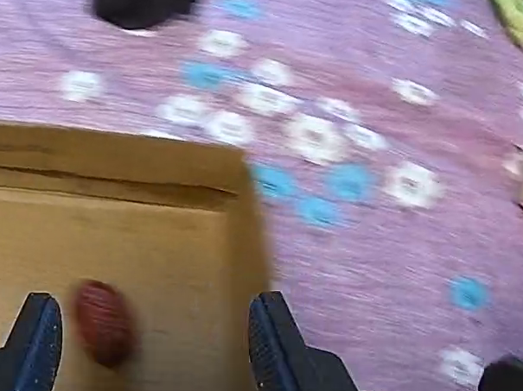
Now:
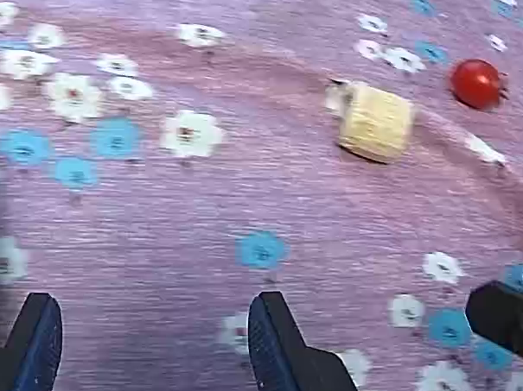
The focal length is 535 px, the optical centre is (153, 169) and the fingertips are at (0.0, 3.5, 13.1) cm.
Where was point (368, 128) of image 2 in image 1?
out of view
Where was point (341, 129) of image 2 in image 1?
[522, 192]
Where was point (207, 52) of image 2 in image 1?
[419, 109]
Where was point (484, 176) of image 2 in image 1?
out of view
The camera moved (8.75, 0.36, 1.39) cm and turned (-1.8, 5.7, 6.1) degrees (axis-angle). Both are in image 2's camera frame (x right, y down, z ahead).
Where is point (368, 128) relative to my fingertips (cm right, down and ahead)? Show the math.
Same point in image 1: out of view, so can't triangulate
Depth ~ 23.1 cm
Right of the camera ~ 9.9 cm
Down from the camera ~ -1.9 cm
From the fingertips = (right, down, depth) - fingertips = (9.9, -1.9, 23.1) - (0.0, 3.5, 13.1) = (9.9, -5.4, 10.0) cm
Would closing now pinch that exact spot? no
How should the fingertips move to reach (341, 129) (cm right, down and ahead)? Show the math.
Same point in image 1: (522, 192)
Lens distortion: too large to triangulate
Depth ~ 24.4 cm
Right of the camera ~ 8.9 cm
Down from the camera ~ -1.9 cm
From the fingertips = (right, down, depth) - fingertips = (8.9, -1.9, 24.4) - (0.0, 3.5, 13.1) = (8.9, -5.4, 11.3) cm
Would closing now pinch that exact spot? no
